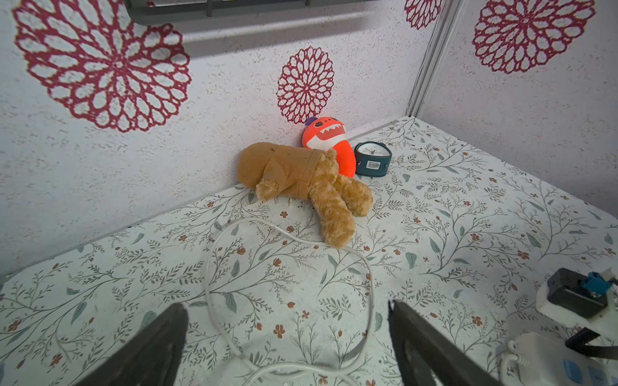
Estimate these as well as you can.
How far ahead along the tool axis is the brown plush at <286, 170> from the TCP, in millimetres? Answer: Depth-wise, along the approach, the brown plush at <286, 170> lies in front of the fingers by 338 millimetres.
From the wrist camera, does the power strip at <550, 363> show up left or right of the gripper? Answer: Relative to my fingers, the power strip at <550, 363> is on my right.
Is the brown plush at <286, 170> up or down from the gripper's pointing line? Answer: In the tool frame, the vertical direction toward the brown plush at <286, 170> is down.
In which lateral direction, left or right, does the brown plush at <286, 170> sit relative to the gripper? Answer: Relative to the end effector, the brown plush at <286, 170> falls on the left.
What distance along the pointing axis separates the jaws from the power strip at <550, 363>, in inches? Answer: Looking down the gripper's axis, the fingertips are behind the power strip at <550, 363> by 3.4 inches.
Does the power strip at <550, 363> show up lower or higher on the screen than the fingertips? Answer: The power strip at <550, 363> is lower in the camera image.
